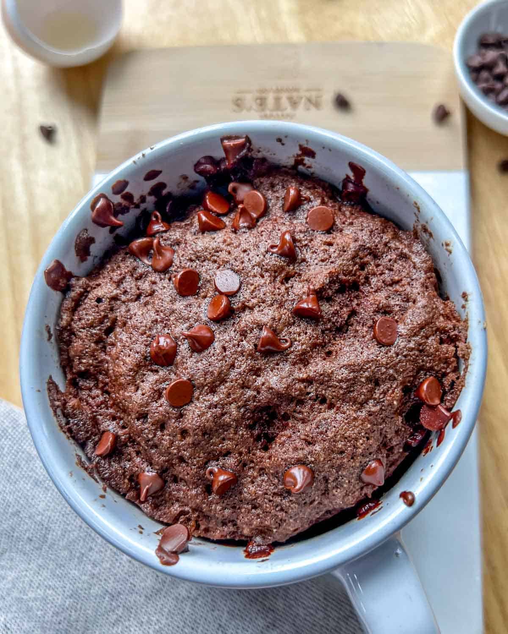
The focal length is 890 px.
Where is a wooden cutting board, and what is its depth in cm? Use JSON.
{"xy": [289, 95], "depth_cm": 26.1}
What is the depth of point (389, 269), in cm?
21.0
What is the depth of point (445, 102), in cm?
25.8
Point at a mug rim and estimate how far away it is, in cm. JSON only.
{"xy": [378, 520], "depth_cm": 19.4}
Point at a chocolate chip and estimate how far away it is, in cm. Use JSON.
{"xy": [172, 544], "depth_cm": 20.1}
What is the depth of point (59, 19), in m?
0.270
